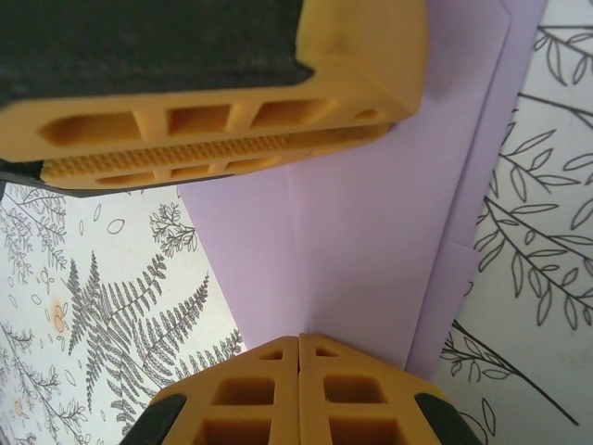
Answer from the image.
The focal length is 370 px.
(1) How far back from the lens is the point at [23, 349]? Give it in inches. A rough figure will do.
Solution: 8
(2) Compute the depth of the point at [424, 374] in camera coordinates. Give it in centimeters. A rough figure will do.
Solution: 8
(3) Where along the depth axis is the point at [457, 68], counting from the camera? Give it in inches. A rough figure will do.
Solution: 3
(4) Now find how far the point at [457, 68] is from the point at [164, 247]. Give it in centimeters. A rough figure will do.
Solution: 10
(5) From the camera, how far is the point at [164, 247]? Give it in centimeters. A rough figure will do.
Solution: 12
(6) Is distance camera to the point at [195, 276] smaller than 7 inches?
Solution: Yes
